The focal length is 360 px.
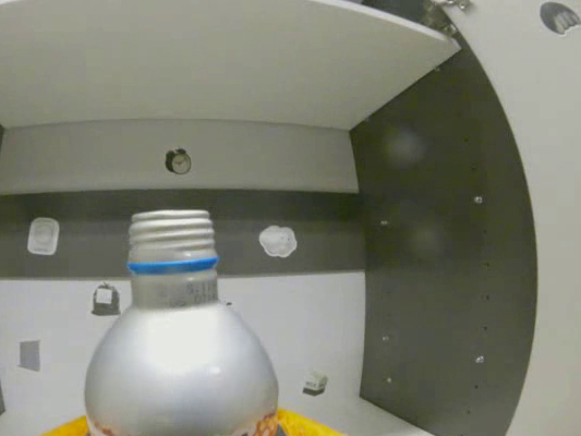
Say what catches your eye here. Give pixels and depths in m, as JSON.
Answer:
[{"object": "cabinet", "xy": [170, 53], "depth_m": 0.273}, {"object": "bottle", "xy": [182, 402], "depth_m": 0.072}]

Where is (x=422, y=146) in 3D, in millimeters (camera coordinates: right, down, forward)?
(147, -88, 355)

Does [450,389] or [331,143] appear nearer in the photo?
[450,389]

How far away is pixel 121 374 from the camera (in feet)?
0.245

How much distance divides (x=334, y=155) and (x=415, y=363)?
0.311 metres

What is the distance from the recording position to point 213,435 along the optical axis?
0.071 metres

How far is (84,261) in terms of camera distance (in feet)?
1.099

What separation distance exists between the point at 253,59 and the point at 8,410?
542 mm

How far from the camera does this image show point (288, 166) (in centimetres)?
44.3

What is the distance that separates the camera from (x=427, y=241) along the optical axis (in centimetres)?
34.9

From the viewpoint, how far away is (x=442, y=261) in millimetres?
326

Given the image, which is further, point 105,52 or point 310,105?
point 310,105

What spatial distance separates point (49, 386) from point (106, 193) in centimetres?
28.0

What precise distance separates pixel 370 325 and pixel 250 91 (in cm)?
35.7

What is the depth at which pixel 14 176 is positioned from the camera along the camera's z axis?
1.044ft

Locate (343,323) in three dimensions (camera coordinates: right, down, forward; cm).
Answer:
(7.6, 15.2, 43.8)

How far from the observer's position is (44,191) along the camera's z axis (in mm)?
330
